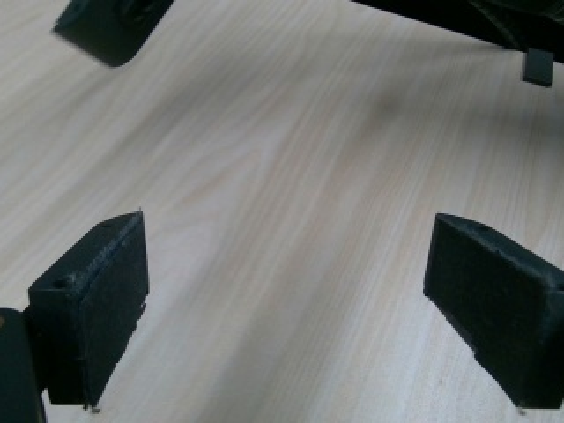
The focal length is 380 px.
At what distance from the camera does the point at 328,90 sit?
295 millimetres

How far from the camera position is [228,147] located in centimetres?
25.5

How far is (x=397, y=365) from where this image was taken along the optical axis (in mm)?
186

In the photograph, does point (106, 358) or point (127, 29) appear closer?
point (106, 358)

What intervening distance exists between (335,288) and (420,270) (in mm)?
49

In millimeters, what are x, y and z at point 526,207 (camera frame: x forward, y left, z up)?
(247, -150, 3)

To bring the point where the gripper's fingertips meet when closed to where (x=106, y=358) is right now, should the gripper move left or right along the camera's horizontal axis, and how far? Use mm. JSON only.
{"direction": "left", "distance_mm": 34}

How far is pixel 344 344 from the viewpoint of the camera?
18.9 centimetres

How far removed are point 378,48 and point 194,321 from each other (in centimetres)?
27.2

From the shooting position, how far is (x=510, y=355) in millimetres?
76

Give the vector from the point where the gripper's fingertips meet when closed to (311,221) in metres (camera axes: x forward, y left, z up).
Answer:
(0.113, -0.016, 0.002)

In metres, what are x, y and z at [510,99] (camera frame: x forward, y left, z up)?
(0.305, -0.174, 0.086)

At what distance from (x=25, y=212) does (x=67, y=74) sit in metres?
0.13

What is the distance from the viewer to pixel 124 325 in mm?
78

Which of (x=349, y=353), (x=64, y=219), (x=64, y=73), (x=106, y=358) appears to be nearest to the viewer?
(x=106, y=358)

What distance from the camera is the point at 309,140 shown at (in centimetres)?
26.4

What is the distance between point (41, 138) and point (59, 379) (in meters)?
0.23

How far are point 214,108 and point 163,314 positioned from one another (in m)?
0.15

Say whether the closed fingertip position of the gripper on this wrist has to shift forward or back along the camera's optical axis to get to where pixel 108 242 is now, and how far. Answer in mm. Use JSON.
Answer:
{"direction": "back", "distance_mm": 38}

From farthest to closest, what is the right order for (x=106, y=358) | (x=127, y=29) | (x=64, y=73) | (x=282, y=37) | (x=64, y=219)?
(x=282, y=37) > (x=64, y=73) > (x=64, y=219) > (x=127, y=29) > (x=106, y=358)

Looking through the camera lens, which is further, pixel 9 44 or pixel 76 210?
pixel 9 44

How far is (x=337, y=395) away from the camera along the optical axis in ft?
0.58

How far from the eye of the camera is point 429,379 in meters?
0.18

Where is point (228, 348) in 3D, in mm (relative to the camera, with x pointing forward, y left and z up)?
(183, 26, -66)

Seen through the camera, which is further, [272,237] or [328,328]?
[272,237]

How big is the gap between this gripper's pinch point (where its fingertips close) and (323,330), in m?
0.10

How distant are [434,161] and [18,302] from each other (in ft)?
0.85
